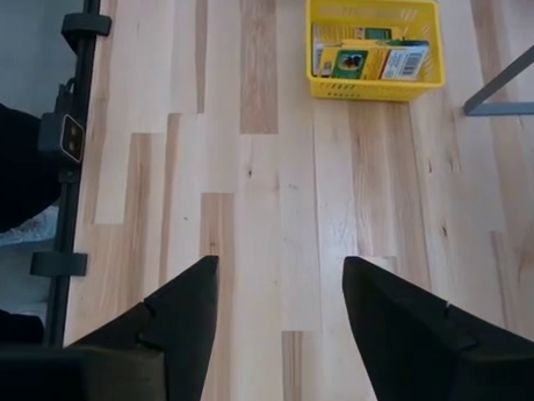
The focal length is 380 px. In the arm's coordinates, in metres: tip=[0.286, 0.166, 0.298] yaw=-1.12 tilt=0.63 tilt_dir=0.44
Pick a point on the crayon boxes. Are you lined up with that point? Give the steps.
Crayon boxes: at (374, 59)
Going straight down, the gripper lands at: (255, 300)
Error right in the picture ≈ 0.132 m
Error up in the picture ≈ 0.257 m
Picture right, in the arm's axes = (cos(yaw), sin(yaw)) = (cos(-1.12), sin(-1.12)) = (0.436, -0.900)
Picture up, in the arm's axes = (-sin(yaw), cos(yaw)) = (0.900, 0.436)
Move = error right × picture right + error up × picture up = 0.132 × (0.436, -0.900) + 0.257 × (0.900, 0.436) = (0.289, -0.007) m
Goal = tip + move = (0.286, 0.166) + (0.289, -0.007) = (0.575, 0.159) m
Distance to move = √(0.289² + (-0.007)²) = 0.289 m
Lined up (within 0.02 m)? 0.289 ≥ 0.02, so no
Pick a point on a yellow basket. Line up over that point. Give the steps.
Yellow basket: at (375, 86)
Going straight down, the gripper lands at: (255, 300)
Error right in the picture ≈ 0.138 m
Error up in the picture ≈ 0.237 m
Picture right, in the arm's axes = (cos(yaw), sin(yaw)) = (cos(-1.12), sin(-1.12)) = (0.436, -0.900)
Picture up, in the arm's axes = (-sin(yaw), cos(yaw)) = (0.900, 0.436)
Move = error right × picture right + error up × picture up = 0.138 × (0.436, -0.900) + 0.237 × (0.900, 0.436) = (0.273, -0.021) m
Goal = tip + move = (0.286, 0.166) + (0.273, -0.021) = (0.559, 0.145) m
Distance to move = √(0.273² + (-0.021)²) = 0.274 m
Lined up before the move (within 0.02 m)? 0.274 ≥ 0.02, so no
